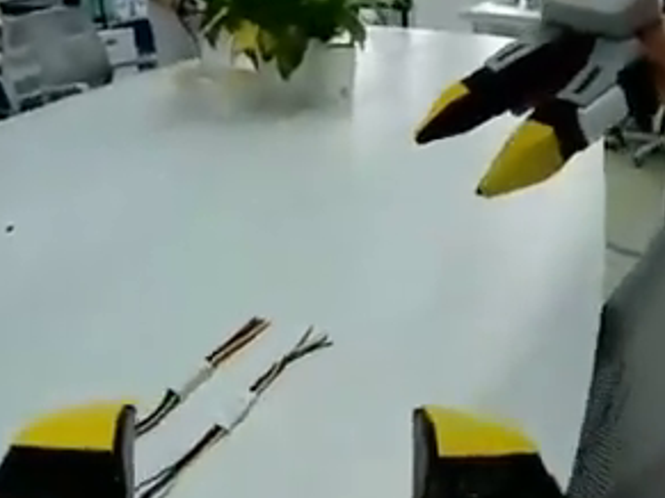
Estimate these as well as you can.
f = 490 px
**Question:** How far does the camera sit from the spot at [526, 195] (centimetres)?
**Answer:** 53.6 cm

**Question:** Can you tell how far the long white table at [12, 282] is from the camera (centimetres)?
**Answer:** 39.6 cm

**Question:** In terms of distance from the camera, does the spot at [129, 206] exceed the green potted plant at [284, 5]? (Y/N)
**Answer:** N

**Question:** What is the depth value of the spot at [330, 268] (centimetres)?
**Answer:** 42.8 cm

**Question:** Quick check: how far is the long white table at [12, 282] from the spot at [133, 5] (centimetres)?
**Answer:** 578.2 cm

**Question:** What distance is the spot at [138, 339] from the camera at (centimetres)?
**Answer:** 34.3 cm

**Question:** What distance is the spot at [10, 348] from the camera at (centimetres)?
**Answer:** 31.9 cm

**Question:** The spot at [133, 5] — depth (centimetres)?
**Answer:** 492.0 cm

